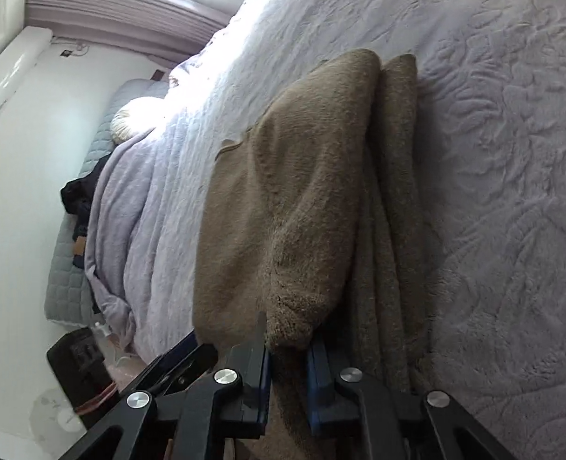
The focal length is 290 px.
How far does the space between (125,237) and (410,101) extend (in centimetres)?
106.7

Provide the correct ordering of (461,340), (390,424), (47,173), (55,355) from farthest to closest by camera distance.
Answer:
(47,173) > (55,355) > (461,340) > (390,424)

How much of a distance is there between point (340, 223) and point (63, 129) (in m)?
2.042

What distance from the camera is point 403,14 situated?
160 millimetres

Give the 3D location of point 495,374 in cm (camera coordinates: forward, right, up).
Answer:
(6.9, 7.3, -4.8)

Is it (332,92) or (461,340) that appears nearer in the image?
(461,340)

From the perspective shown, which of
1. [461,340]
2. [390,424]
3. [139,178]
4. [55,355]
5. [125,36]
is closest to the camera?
[390,424]

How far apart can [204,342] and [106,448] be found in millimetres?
162

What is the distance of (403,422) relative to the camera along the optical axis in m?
0.059

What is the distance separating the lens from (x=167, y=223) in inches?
31.91

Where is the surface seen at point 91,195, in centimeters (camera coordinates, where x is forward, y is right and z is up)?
(106.2, -84.3, 16.4)

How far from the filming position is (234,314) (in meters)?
0.171

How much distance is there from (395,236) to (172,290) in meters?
0.536

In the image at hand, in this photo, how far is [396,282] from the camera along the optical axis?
0.105 m

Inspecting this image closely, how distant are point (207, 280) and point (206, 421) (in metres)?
0.148

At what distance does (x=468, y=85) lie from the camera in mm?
103

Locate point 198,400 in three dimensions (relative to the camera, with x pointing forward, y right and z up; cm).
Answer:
(6.6, -2.3, -4.6)

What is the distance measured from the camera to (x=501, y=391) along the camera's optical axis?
0.210ft

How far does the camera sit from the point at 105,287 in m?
0.943

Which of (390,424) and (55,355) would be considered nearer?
(390,424)

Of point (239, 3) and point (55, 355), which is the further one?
point (239, 3)

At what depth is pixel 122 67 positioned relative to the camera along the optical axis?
5.752 ft

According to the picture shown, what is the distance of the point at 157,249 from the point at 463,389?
0.902 metres
